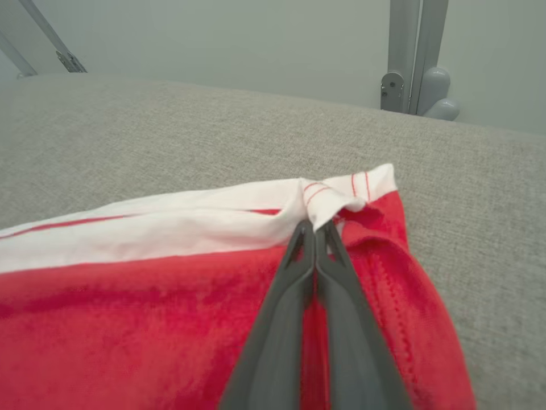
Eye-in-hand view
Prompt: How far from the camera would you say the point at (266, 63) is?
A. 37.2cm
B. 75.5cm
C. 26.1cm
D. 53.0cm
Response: D

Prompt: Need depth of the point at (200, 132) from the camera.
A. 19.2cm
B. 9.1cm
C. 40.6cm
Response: A

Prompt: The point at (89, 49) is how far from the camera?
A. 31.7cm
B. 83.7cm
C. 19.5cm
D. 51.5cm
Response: B

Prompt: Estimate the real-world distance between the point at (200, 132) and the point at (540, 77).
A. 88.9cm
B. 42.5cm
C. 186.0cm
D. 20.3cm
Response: B

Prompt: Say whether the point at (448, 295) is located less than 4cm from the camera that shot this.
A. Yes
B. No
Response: B

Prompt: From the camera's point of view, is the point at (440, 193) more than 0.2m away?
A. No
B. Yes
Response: A

